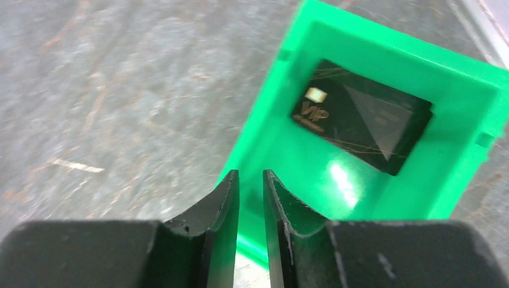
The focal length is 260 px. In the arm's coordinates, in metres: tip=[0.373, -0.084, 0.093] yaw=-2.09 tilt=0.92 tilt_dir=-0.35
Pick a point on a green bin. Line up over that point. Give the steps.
Green bin: pixel (345, 189)
Spot straight below the gripper: (272, 165)
Gap right in the image ≈ 0.062 m
Gap up in the image ≈ -0.019 m
Image right, in the arm's axes = (cos(yaw), sin(yaw)) = (cos(-2.09), sin(-2.09)) = (-0.496, -0.868)
Image up, in the arm's axes = (-sin(yaw), cos(yaw)) = (0.868, -0.496)
Move = gap right × image right + gap up × image up = 0.062 × (-0.496, -0.868) + (-0.019) × (0.868, -0.496) = (-0.047, -0.044) m
New position = tip + move = (0.373, -0.084) + (-0.047, -0.044) = (0.326, -0.128) m
Distance to move = √((-0.047)² + (-0.044)²) = 0.064 m
Lined up before moving (within 0.02 m)? 0.064 ≥ 0.02, so no
